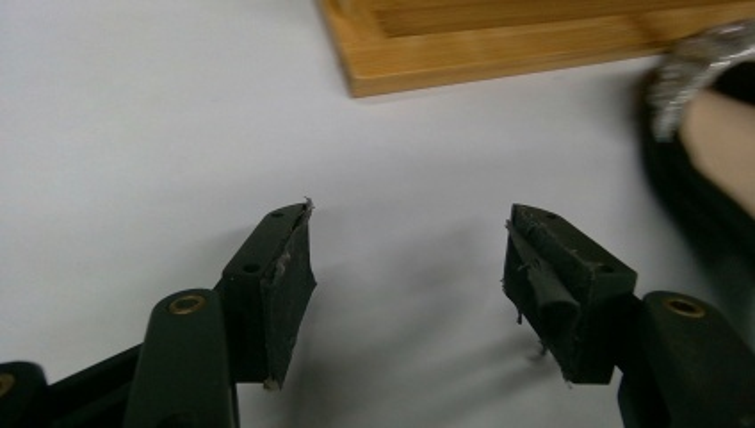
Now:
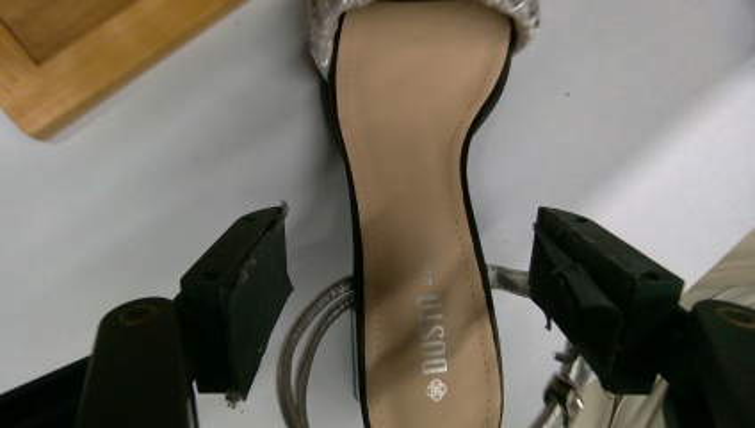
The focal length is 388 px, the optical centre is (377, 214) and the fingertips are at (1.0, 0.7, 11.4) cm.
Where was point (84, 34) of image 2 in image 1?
[434, 33]
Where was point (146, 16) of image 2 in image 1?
[494, 38]
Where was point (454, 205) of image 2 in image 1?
out of view
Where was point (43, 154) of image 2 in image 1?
[344, 108]
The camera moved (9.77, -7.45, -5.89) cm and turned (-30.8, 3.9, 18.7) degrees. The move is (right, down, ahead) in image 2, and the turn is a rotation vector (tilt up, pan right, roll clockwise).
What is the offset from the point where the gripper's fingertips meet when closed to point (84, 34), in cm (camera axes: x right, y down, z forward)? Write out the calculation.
Same point in image 1: (434, 33)
Lens distortion: small
With the camera's turn undone = (434, 33) rotated by (30.8, -3.9, -18.7) degrees = (287, -364)
Parallax in y = -364 − 34 = -398 px
Pixels from centre = -364 − 214 = -578 px
Depth = (focal length × move down − pixels from centre × move ahead) ÷ parallax = (388 × (-7.45) − (-578) × (-5.89)) ÷ (-398) = (-2890.6 − 3404.42) ÷ (-398) = -6295.02 ÷ (-398) = 15.8 cm
Right of the camera ≈ -12.1 cm
Down from the camera ≈ -7.4 cm
Offset = (right, down, depth) − fingertips = (-12.1, -7.4, 15.8) − (1.0, 0.7, 11.4) = (-13.1, -8.1, 4.4) cm
Between the fingers? no
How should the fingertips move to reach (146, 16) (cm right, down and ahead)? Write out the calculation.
Same point in image 1: (494, 38)
Lens distortion: small
With the camera's turn undone = (494, 38) rotated by (30.8, -3.9, -18.7) degrees = (381, -385)
Parallax in y = -385 − 16 = -401 px
Pixels from centre = -385 − 214 = -599 px
Depth = (focal length × move down − pixels from centre × move ahead) ÷ parallax = (388 × (-7.45) − (-599) × (-5.89)) ÷ (-401) = (-2890.6 − 3528.11) ÷ (-401) = -6418.71 ÷ (-401) = 16.0 cm
Right of the camera = (x − centre x) × depth ÷ focal length = (146 − 377) × 16.0 ÷ 388 = -9.5 cm
Down from the camera = (y − centre y) × depth ÷ focal length = (16 − 214) × 16.0 ÷ 388 = -8.2 cm
Offset = (right, down, depth) − fingertips = (-9.5, -8.2, 16.0) − (1.0, 0.7, 11.4) = (-10.5, -8.9, 4.6) cm
Between the fingers? no
